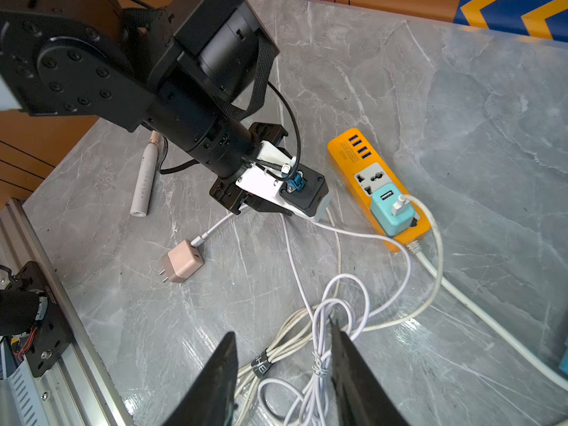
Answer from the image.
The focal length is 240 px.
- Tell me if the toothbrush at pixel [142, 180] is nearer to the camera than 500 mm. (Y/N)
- Y
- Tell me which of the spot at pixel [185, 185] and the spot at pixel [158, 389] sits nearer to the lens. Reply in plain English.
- The spot at pixel [158, 389], by the look of it.
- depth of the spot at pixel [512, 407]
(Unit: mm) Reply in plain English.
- Approximately 218 mm.
